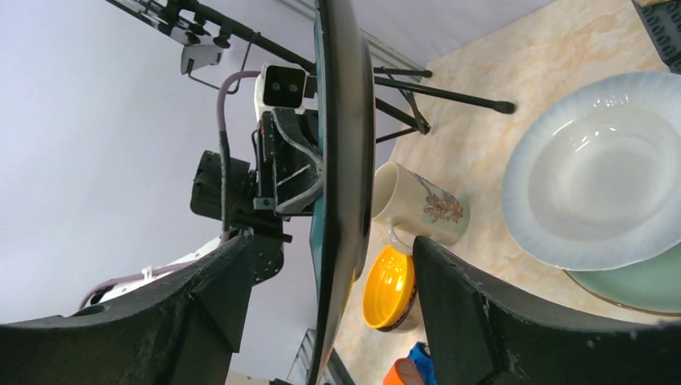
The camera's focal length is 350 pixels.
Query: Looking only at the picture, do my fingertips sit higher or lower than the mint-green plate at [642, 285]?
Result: higher
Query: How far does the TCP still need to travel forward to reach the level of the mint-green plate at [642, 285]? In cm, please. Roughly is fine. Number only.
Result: 4
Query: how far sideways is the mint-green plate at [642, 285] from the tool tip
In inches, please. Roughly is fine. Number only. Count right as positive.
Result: +10
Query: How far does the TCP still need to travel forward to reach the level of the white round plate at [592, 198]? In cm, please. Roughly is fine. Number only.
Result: 13
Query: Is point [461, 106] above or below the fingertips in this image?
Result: above
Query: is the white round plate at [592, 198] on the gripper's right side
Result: yes
